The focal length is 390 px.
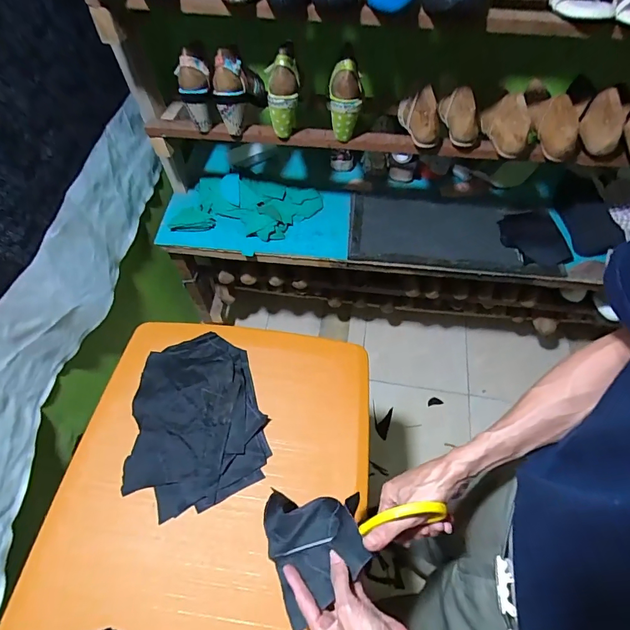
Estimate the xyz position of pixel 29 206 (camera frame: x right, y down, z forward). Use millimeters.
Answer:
(-498, -189, 677)

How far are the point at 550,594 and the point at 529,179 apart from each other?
1156 mm

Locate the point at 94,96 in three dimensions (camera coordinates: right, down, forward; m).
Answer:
(-0.474, -0.469, 0.837)

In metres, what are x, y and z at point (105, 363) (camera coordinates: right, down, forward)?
(-0.516, 0.120, 0.958)

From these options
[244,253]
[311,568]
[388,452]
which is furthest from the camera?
[388,452]

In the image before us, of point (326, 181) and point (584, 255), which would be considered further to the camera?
point (326, 181)

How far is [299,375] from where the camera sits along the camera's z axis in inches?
29.26

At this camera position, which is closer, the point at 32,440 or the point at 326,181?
the point at 32,440

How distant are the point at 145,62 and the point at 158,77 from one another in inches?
1.92

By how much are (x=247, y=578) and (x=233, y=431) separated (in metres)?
0.208

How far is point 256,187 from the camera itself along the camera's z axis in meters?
1.076

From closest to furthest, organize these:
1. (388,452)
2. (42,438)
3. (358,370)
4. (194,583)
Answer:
1. (194,583)
2. (358,370)
3. (42,438)
4. (388,452)

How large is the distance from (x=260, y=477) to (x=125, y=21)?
0.829 meters

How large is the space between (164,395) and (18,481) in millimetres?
313

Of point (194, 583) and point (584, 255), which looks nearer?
point (194, 583)

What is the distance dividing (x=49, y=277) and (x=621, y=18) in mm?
1097

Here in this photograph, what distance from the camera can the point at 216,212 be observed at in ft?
3.499

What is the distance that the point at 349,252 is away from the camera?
3.333 ft

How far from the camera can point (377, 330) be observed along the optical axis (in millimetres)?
1610

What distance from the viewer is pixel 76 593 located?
0.546 m

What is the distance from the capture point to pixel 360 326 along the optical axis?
1.600 metres

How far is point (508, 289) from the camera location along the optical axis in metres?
1.178

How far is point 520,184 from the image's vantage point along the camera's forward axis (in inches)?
46.13
